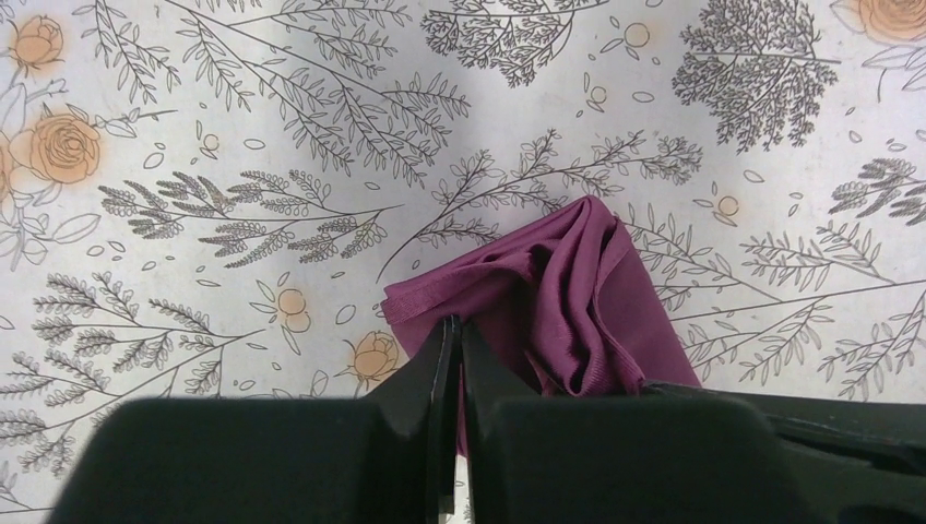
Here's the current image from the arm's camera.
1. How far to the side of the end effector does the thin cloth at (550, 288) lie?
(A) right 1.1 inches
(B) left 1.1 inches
(A) right 1.1 inches
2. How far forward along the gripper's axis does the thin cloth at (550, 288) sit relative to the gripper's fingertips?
0.2 inches
